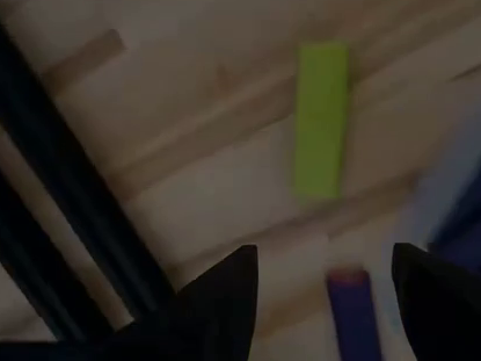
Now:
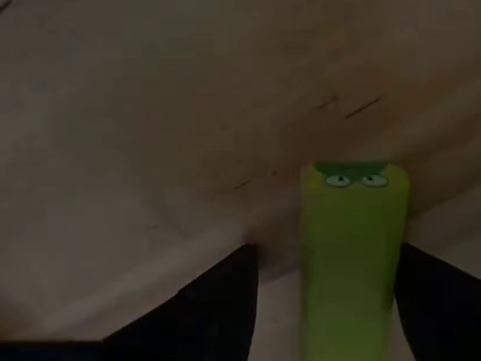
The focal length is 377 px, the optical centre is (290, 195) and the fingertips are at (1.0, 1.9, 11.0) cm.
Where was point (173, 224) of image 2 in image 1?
[225, 79]
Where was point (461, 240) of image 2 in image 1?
[379, 100]
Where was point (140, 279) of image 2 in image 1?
[204, 116]
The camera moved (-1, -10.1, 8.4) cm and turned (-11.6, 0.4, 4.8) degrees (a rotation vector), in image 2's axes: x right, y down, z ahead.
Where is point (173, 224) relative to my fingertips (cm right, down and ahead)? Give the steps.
Match in image 1: (225, 79)
Lens distortion: small
Without the rotation = (225, 79) rotated by (11.6, -0.4, -4.8) degrees = (203, -5)
Parallax in y = -5 − 224 = -229 px
Pixels from centre = -5 − 195 = -200 px
Depth = (focal length × move down − pixels from centre × move ahead) / parallax = (377 × (-10.1) − (-200) × 8.4) / (-229) = (-3807.7 − (-1680)) / (-229) = -2127.7 / (-229) = 9.3 cm
Right of the camera = (x − centre x) × depth / focal length = (173 − 290) × 9.3 / 377 = -2.9 cm
Down from the camera = (y − centre y) × depth / focal length = (224 − 195) × 9.3 / 377 = 0.7 cm
From the fingertips = (right, down, depth) − fingertips = (-2.9, 0.7, 9.3) − (1.0, 1.9, 11.0) = (-3.9, -1.2, -1.7) cm
If I closed now, would that point be between the fingertips? maybe
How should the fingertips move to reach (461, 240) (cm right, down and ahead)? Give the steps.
Match in image 1: (379, 100)
Lens distortion: small
Without the rotation = (379, 100) rotated by (11.6, -0.4, -4.8) degrees = (371, 6)
Parallax in y = 6 − 240 = -234 px
Pixels from centre = 6 − 195 = -189 px
Depth = (focal length × move down − pixels from centre × move ahead) / parallax = (377 × (-10.1) − (-189) × 8.4) / (-234) = (-3807.7 − (-1587.6)) / (-234) = -2220.1 / (-234) = 9.5 cm
Right of the camera = (x − centre x) × depth / focal length = (461 − 290) × 9.5 / 377 = 4.3 cm
Down from the camera = (y − centre y) × depth / focal length = (240 − 195) × 9.5 / 377 = 1.1 cm
From the fingertips = (right, down, depth) − fingertips = (4.3, 1.1, 9.5) − (1.0, 1.9, 11.0) = (3.3, -0.8, -1.5) cm
If I closed now, would that point be between the fingertips? maybe
